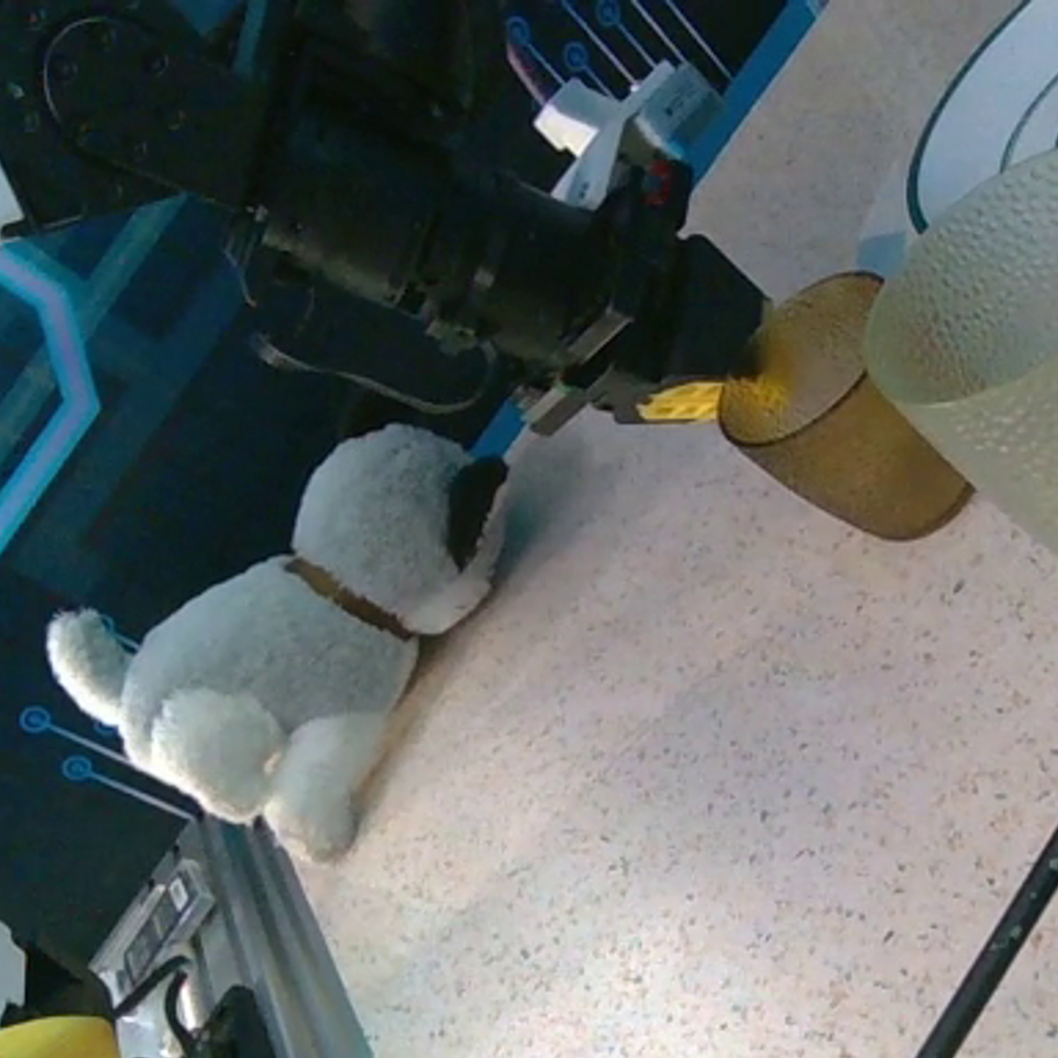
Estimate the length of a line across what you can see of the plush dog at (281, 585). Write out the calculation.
Actual size ≈ 20.5 cm
Edge pixels: (173, 783), (363, 437)
Size in the image = √((363 - 173)² + (783 - 437)²) = 395 px
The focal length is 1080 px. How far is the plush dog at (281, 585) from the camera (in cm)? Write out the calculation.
Distance from the camera = focal length × actual size / size in the image = 1080 × 20.5 / 395 = 56.1 cm
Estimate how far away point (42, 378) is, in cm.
63.4
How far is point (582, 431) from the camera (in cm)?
63.8
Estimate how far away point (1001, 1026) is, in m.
0.289
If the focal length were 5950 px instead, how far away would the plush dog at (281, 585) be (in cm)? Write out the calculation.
Distance from the camera = focal length × actual size / size in the image = 5950 × 20.5 / 395 = 308.8 cm
